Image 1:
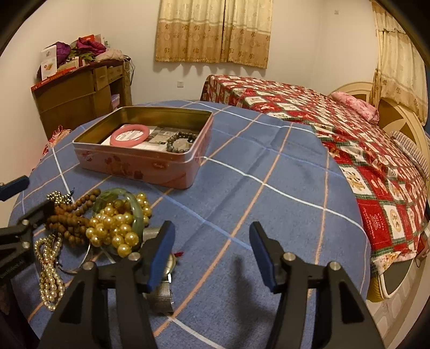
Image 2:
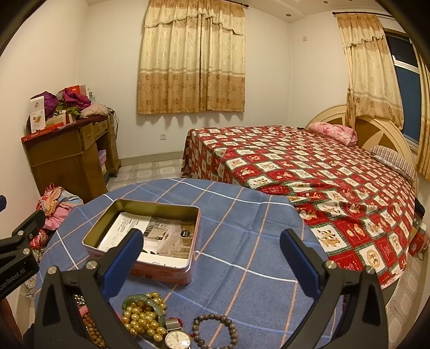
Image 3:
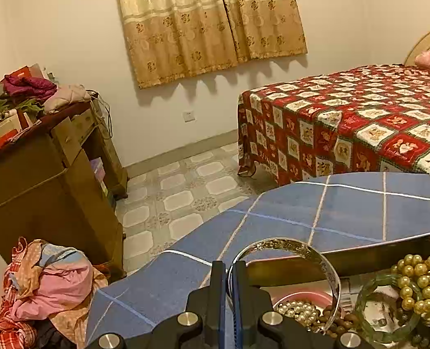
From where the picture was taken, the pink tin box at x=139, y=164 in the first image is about 17.8 cm away.
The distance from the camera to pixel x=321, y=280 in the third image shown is 21.7 cm.
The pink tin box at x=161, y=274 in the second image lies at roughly 20.8 cm from the camera.
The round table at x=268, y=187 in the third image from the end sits 20.2 cm from the camera.
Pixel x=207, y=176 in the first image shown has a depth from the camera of 21.4 cm.
